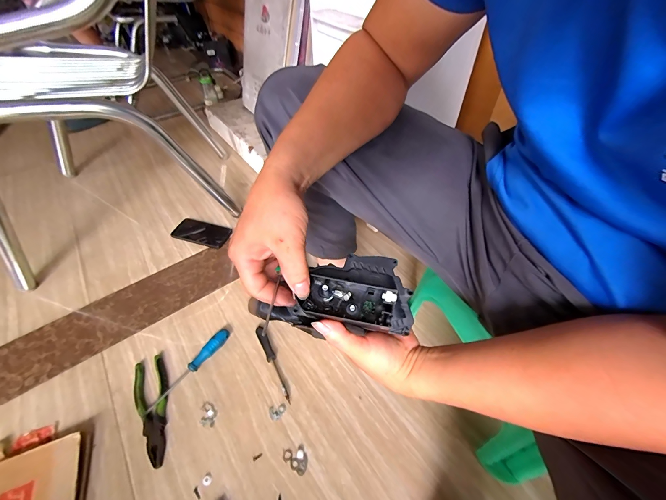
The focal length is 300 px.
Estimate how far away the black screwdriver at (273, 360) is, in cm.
61.0
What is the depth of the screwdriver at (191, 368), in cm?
59.9
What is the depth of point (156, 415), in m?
0.543
